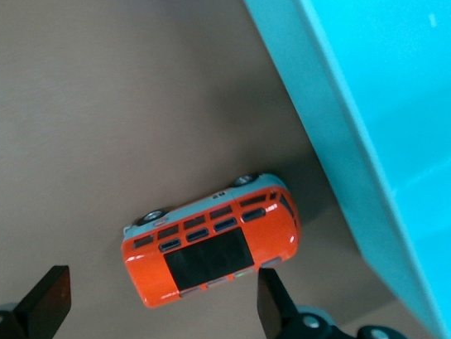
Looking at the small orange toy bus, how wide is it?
2.2 inches.
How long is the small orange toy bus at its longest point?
4.4 inches.
